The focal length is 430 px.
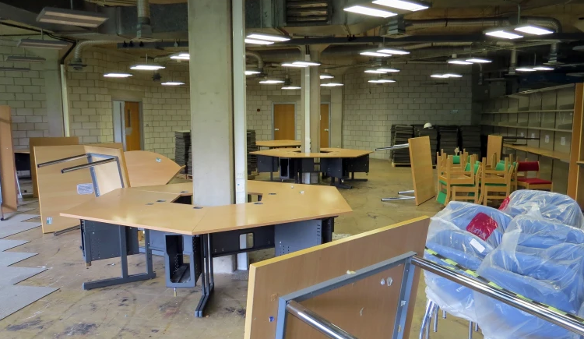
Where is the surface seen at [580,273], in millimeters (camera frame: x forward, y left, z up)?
(2000, -1361, -489)

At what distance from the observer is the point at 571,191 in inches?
269

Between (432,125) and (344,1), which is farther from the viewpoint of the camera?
(432,125)

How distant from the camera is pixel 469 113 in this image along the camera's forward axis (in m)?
13.6

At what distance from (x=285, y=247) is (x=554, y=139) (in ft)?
26.0

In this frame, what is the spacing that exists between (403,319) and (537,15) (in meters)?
8.45

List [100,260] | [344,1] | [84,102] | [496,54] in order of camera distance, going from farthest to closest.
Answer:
[496,54] → [84,102] → [344,1] → [100,260]

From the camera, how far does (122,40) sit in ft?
25.2

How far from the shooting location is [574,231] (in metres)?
2.20

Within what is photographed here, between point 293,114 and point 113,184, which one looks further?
point 293,114

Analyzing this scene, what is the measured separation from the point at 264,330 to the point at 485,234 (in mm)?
1885

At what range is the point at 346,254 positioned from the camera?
4.88 ft

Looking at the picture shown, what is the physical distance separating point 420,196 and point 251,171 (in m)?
4.89

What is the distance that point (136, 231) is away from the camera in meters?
4.11

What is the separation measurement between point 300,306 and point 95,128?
11.0m

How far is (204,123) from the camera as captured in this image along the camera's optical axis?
407 cm

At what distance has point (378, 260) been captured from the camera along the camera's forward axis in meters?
1.64

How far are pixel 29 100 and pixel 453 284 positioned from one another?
10633mm

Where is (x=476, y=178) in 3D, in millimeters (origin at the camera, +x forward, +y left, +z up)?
(6697, -2914, -135)

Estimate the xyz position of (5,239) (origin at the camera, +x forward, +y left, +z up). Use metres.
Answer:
(5.60, 3.68, -0.90)

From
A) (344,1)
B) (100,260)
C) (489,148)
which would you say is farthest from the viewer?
(489,148)

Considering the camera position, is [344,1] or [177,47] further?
[177,47]

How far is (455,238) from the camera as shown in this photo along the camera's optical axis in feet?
8.27
